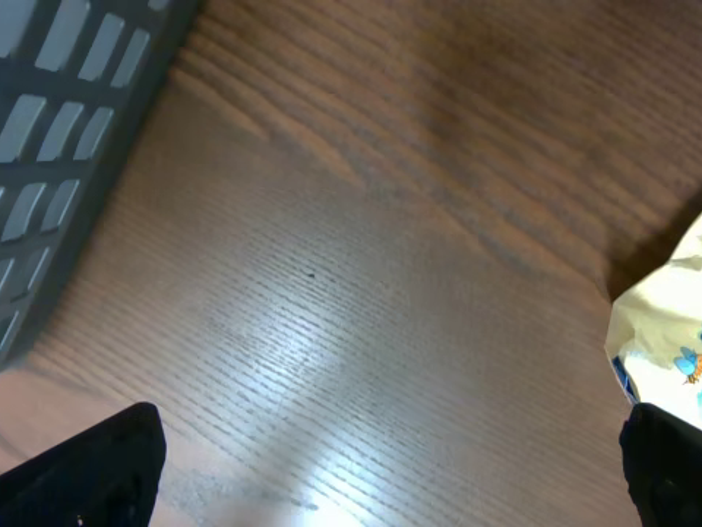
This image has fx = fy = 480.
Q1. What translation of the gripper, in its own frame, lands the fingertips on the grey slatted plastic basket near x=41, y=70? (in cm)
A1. left 11.3 / up 6.1 / forward 9.5

